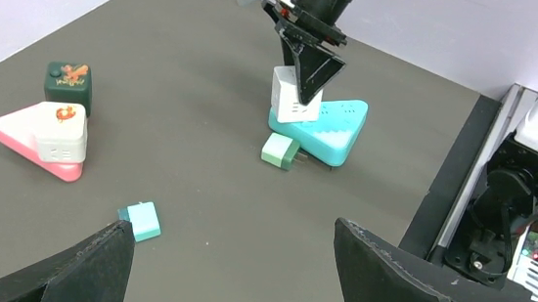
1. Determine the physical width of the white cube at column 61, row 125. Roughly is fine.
6 cm
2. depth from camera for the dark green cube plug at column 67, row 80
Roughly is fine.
51 cm
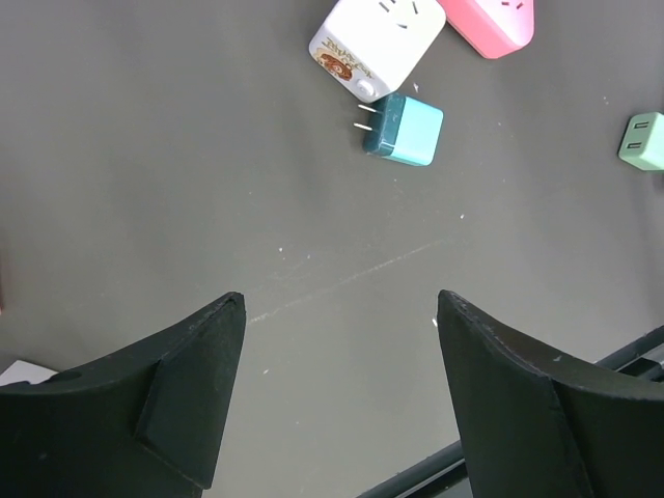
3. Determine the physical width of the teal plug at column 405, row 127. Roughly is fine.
5 cm
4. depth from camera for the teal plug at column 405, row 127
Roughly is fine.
27 cm
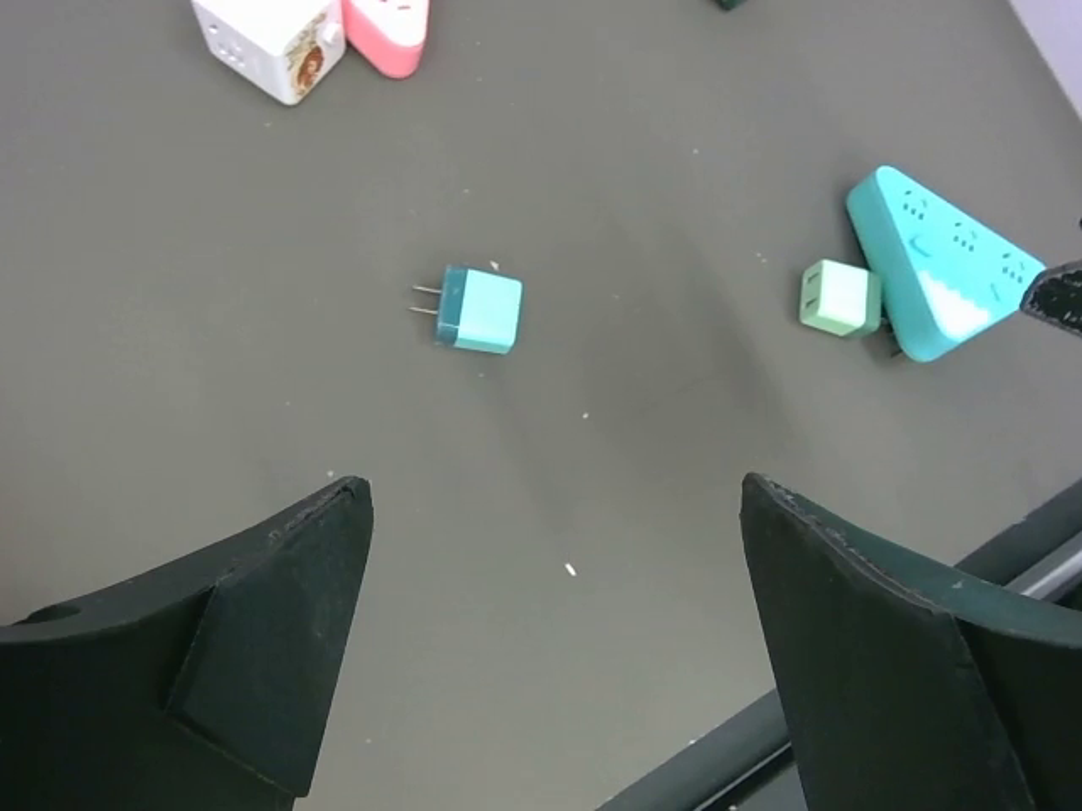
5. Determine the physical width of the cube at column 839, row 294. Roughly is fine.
5 cm
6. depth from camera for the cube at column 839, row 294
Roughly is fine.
42 cm
